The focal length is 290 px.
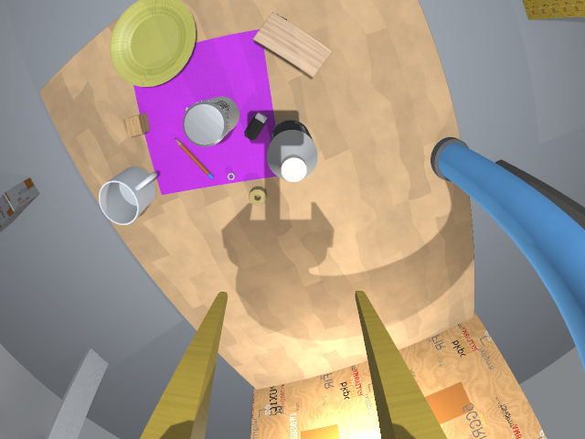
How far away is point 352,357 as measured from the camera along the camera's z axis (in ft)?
2.640

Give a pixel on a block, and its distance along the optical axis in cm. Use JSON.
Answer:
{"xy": [292, 45], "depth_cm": 39.7}

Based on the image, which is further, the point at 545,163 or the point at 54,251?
the point at 54,251

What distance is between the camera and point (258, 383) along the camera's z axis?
0.864 m

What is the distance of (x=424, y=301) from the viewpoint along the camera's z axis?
2.319ft

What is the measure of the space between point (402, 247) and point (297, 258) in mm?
240

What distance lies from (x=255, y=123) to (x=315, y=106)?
110mm

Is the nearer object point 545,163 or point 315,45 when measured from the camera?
point 315,45

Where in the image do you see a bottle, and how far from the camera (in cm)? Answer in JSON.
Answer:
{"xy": [292, 148], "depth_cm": 35.0}

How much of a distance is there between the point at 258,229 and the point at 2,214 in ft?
5.713

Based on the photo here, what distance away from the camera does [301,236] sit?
60.0cm

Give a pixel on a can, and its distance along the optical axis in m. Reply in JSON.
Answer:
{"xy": [210, 121], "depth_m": 0.369}

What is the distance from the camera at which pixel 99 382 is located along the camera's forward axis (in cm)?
188.3

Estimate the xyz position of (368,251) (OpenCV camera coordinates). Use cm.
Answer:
(16.9, 7.0, 62.2)

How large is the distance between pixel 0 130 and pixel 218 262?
1.891m

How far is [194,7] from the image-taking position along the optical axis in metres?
0.386

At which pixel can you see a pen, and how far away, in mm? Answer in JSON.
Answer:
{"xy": [195, 159], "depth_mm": 507}

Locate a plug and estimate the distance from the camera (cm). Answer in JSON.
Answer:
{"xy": [255, 126], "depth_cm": 47.4}

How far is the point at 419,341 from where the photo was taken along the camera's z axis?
791 millimetres

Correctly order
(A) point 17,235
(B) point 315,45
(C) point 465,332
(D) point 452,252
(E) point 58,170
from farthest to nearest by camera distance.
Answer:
1. (A) point 17,235
2. (E) point 58,170
3. (C) point 465,332
4. (D) point 452,252
5. (B) point 315,45

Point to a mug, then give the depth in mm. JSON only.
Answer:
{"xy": [122, 198], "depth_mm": 534}

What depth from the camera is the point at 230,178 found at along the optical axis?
0.529 metres

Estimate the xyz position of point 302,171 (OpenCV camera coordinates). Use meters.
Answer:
(0.011, -0.056, 0.332)
